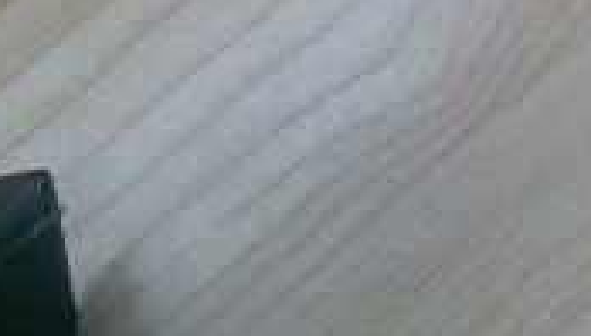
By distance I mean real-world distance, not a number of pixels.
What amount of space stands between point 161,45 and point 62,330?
0.154 ft

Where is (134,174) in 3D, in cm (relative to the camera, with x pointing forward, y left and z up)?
(10.8, 2.3, -0.1)

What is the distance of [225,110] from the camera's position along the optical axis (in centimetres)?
11.2

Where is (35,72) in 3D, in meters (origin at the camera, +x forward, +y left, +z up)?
(0.118, 0.039, 0.014)

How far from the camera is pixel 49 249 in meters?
0.084

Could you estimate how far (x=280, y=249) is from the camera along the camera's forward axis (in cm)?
10.1

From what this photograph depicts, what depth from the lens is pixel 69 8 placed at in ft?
0.402

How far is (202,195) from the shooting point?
10.6cm

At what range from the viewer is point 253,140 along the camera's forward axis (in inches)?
4.28

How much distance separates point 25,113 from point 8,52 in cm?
1.2

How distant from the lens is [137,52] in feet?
0.386

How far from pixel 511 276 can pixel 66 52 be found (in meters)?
0.075

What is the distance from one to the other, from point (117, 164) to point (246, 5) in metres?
0.033

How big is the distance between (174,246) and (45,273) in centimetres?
2.2

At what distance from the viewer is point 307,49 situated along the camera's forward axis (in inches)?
4.53

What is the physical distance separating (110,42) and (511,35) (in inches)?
2.44

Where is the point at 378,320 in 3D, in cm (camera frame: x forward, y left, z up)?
(9.5, -1.1, -2.0)

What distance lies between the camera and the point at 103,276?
10.2 centimetres
